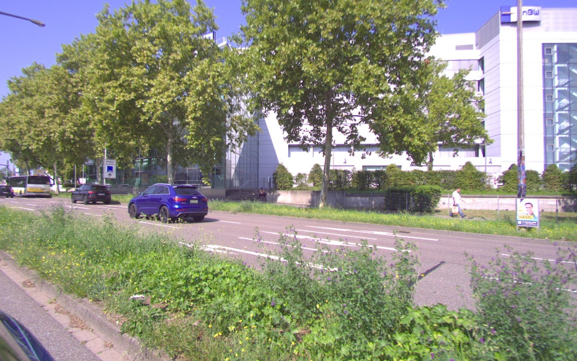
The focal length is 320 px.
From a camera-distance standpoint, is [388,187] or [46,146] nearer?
[388,187]

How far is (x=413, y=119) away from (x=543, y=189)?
68.0 feet

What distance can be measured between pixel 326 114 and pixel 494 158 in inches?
1795

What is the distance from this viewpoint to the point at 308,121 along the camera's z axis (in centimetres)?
2222

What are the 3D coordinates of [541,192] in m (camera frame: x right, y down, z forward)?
(20.37, 0.91, 26.45)

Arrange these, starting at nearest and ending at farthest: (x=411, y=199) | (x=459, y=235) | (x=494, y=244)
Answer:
(x=494, y=244), (x=459, y=235), (x=411, y=199)

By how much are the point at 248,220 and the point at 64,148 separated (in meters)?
32.3

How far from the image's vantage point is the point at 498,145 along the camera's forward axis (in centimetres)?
5195

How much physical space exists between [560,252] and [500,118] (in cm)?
5233

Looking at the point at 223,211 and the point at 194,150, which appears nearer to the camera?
the point at 223,211

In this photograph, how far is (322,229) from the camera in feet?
38.5

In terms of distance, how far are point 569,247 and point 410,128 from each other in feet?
24.6

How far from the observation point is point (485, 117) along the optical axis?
103 ft

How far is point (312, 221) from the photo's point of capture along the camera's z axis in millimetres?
14659

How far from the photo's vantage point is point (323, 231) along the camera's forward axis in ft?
37.3

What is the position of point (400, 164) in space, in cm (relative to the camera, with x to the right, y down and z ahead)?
(1795, -251, 5190)

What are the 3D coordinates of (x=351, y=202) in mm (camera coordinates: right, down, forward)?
(5088, 1746, 26076)

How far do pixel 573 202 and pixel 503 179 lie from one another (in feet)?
16.0

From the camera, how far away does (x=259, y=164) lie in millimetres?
59072

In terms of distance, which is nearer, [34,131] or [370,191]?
[370,191]

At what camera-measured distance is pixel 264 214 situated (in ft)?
55.1

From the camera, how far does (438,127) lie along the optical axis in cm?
1443

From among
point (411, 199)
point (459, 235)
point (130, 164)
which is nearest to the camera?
point (459, 235)
